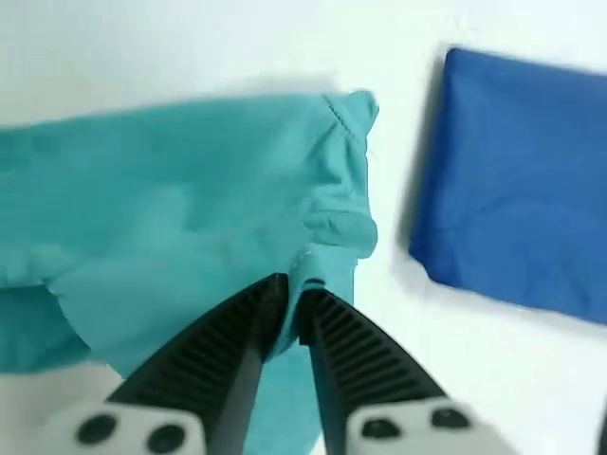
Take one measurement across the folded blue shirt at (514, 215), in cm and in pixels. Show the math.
True size ≈ 13.7 cm
Opposite edges: (499, 299), (542, 64)
Size in pixels = √((542 - 499)² + (299 - 64)²) = 239 px
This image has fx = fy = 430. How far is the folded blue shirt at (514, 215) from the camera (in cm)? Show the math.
Depth = focal length × true size / size in pixels = 430 × 13.7 / 239 = 24.6 cm
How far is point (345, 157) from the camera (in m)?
0.242
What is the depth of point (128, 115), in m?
0.241
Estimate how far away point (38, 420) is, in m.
0.270
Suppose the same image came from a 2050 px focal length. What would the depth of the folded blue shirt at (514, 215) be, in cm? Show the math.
Depth = focal length × true size / size in pixels = 2050 × 13.7 / 239 = 117.5 cm
